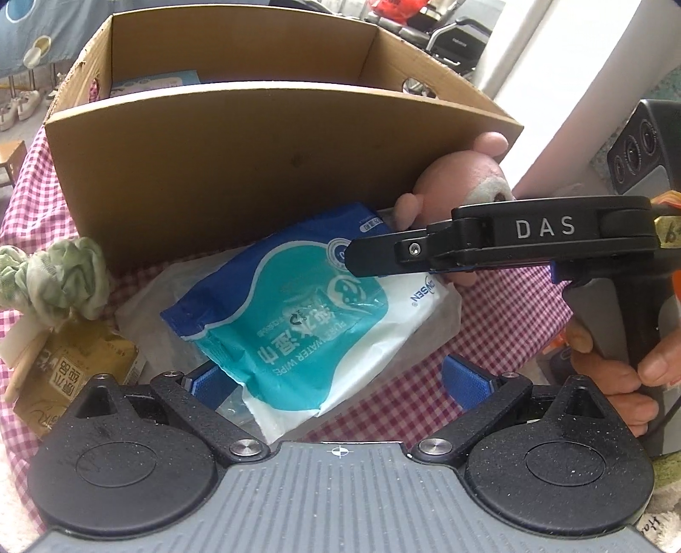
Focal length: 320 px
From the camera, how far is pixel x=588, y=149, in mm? 873 millimeters
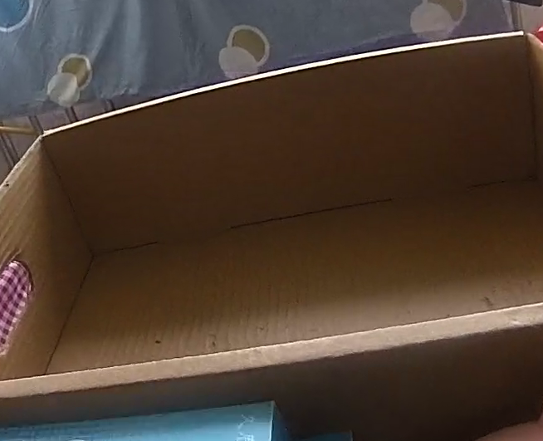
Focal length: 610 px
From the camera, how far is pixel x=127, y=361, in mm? 375 millimeters
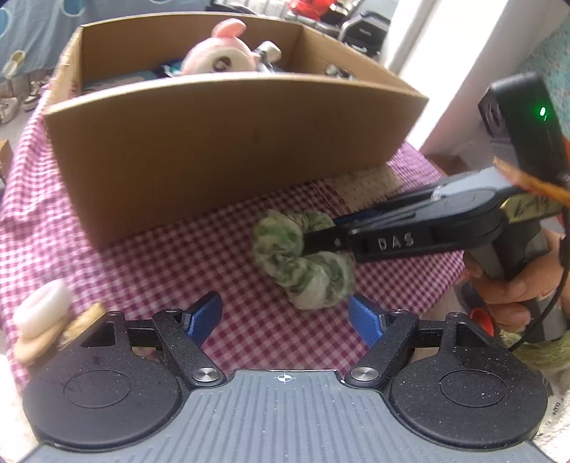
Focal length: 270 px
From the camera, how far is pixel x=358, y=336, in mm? 185 millimeters
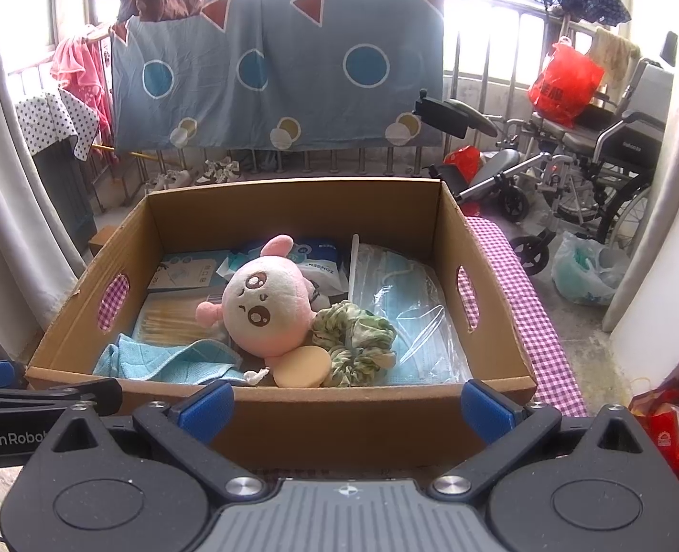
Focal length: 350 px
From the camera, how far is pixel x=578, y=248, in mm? 1013 millimeters
